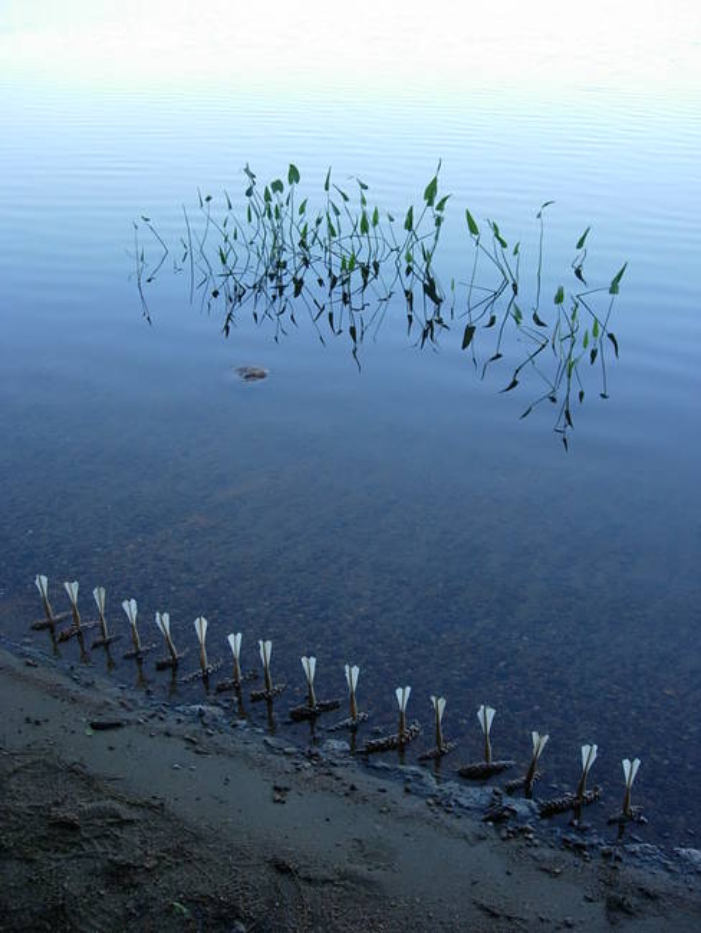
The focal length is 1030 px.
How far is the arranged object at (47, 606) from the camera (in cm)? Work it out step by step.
Endpoints: (43, 574), (41, 630)
Actual size ≈ 13.3 cm
Apparent size = √((43 − 41)² + (630 − 574)²) = 56 px
Distance = focal length × actual size / apparent size = 1030 × 13.3 / 56 = 244.6 cm
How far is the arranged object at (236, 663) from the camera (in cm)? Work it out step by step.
Endpoints: (240, 631), (226, 692)
Actual size ≈ 13.5 cm
Apparent size = √((240 − 226)² + (692 − 631)²) = 63 px
Distance = focal length × actual size / apparent size = 1030 × 13.5 / 63 = 220.7 cm
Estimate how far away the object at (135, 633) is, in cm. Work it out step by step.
Endpoints: (132, 598), (140, 659)
Actual size ≈ 14.0 cm
Apparent size = √((140 − 132)² + (659 − 598)²) = 62 px
Distance = focal length × actual size / apparent size = 1030 × 14.0 / 62 = 232.6 cm
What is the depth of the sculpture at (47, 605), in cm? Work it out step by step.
Endpoints: (44, 574), (42, 630)
Actual size ≈ 13.2 cm
Apparent size = √((44 − 42)² + (630 − 574)²) = 56 px
Distance = focal length × actual size / apparent size = 1030 × 13.2 / 56 = 242.8 cm
